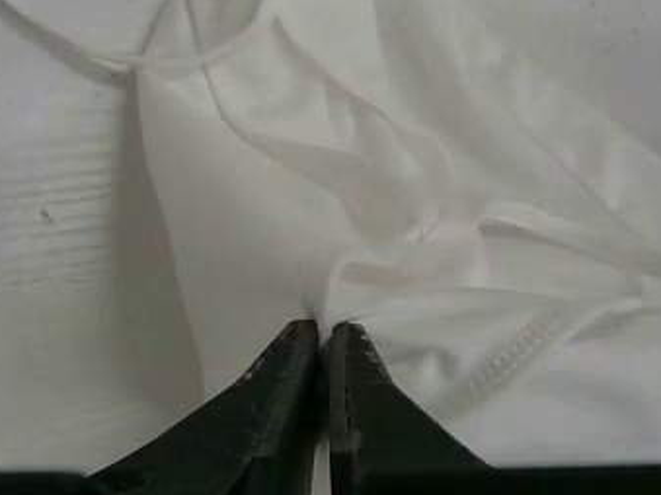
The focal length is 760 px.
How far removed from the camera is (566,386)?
0.821 ft

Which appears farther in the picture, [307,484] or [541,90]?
[541,90]

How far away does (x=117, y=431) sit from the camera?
229 millimetres

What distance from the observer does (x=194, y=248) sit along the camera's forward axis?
232 millimetres

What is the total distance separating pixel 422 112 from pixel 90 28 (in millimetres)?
116

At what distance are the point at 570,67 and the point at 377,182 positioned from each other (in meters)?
0.137

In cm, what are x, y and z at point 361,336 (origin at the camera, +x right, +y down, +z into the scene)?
(0.5, 1.5, 13.2)

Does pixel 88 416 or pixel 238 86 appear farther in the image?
pixel 238 86

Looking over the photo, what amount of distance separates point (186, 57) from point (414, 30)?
8.8 cm

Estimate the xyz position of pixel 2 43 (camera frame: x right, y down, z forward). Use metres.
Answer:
(-0.099, -0.061, 0.231)

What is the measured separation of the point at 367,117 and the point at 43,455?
147 mm

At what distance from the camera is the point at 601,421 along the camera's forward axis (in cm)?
25.6

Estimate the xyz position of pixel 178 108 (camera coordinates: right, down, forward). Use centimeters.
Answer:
(-4.8, -4.4, 24.2)

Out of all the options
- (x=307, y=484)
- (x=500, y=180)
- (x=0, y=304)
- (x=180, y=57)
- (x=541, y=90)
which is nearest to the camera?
(x=307, y=484)

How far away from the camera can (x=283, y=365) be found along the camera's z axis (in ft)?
0.381

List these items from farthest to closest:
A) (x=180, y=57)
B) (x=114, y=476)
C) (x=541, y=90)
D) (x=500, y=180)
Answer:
(x=541, y=90)
(x=500, y=180)
(x=180, y=57)
(x=114, y=476)

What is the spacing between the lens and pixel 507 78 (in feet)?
0.996

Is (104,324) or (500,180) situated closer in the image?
(104,324)

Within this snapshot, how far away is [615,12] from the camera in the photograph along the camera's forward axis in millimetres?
356

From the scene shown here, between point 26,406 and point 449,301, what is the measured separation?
0.419 feet

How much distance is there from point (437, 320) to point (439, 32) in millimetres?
119

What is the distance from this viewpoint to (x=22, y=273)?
0.224 meters

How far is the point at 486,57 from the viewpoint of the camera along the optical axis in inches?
11.89
